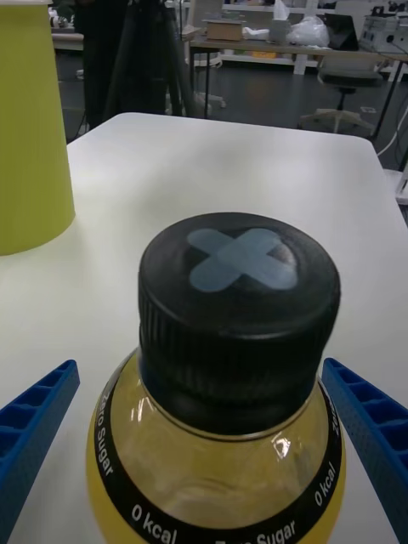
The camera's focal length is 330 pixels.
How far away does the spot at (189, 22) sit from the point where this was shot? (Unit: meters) 2.60 m
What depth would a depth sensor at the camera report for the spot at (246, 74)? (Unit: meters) 5.42 m
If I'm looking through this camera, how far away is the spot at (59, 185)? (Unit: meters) 0.39 m
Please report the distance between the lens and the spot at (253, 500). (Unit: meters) 0.10 m
